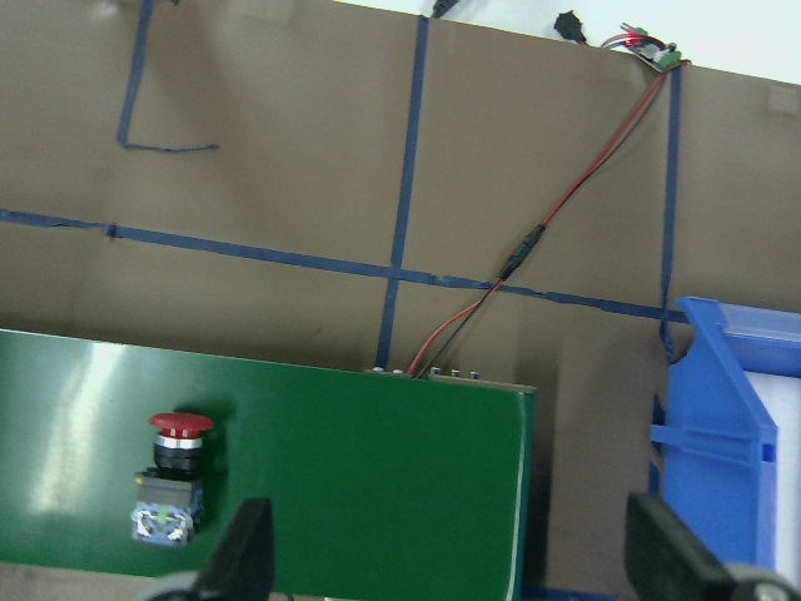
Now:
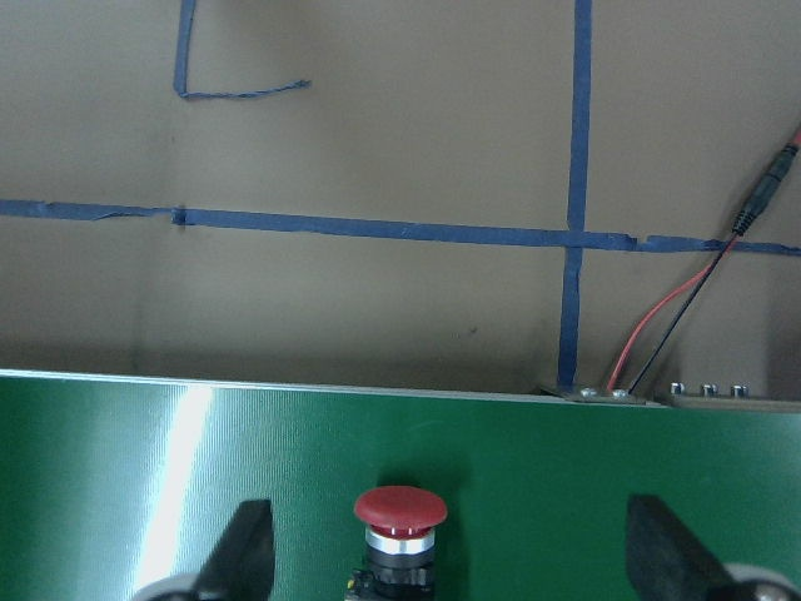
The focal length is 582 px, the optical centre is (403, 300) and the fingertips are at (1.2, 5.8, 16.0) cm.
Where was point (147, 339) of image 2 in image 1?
[76, 315]
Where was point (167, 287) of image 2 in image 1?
[95, 279]
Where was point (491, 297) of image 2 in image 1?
[333, 308]
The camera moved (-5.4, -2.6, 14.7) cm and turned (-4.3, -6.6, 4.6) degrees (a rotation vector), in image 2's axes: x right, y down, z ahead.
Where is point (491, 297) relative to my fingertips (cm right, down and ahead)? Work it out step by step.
Same point in image 1: (333, 308)
Lens distortion: small
Corrected for the turn = (333, 308) rotated by (4.3, 6.6, -4.6) degrees = (399, 267)
Shift in x = 399 - 491 = -92 px
Pixels from centre = 399 - 403 = -4 px
Depth = (focal length * move right - pixels from centre * move ahead) / shift = (582 * (-5.4) - (-4) * 14.7) / (-92) = (-3142.8 - (-58.8)) / (-92) = -3084 / (-92) = 33.5 cm
Right of the camera = (x - centre x) * depth / focal length = (491 - 403) * 33.5 / 582 = 5.1 cm
Down from the camera = (y - centre y) * depth / focal length = (297 - 300) * 33.5 / 582 = -0.2 cm
Offset = (right, down, depth) - fingertips = (5.1, -0.2, 33.5) - (1.2, 5.8, 16.0) = (3.9, -6.0, 17.5) cm
Would closing now pinch that exact spot? no
